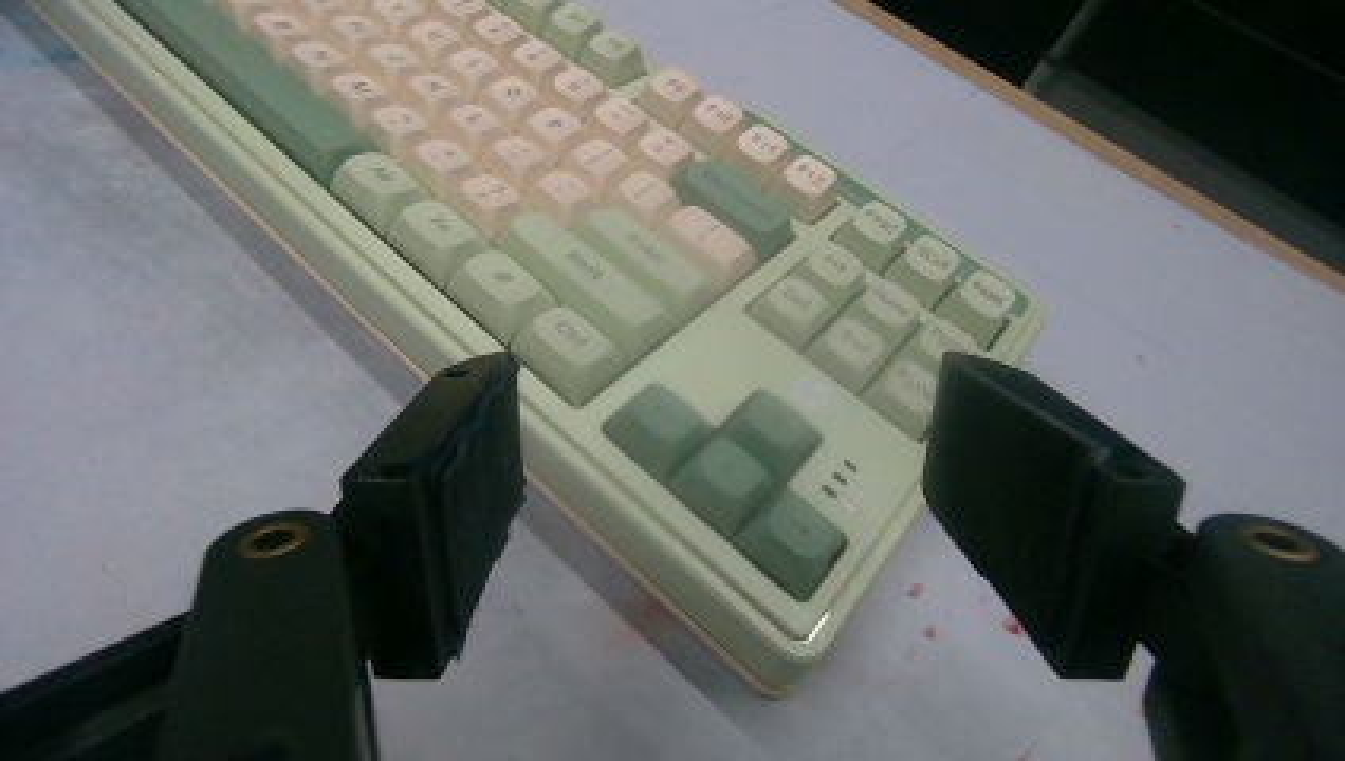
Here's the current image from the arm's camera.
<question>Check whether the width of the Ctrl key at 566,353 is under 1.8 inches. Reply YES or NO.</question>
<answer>YES</answer>
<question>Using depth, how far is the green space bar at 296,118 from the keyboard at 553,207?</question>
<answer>~2.9 inches</answer>
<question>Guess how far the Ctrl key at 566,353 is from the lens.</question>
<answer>~6.2 inches</answer>
